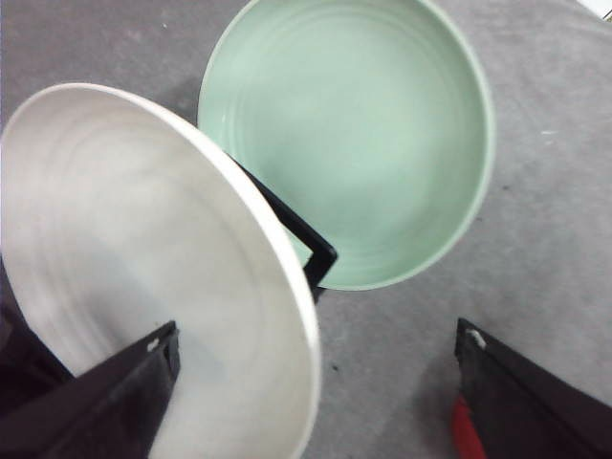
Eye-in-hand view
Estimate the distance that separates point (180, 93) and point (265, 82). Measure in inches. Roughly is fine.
5 inches.

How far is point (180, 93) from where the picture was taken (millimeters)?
395 millimeters.

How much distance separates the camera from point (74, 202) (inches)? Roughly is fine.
9 inches.

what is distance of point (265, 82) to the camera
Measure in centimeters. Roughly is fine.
31 centimeters.

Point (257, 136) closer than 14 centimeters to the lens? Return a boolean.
False

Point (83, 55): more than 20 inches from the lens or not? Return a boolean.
False

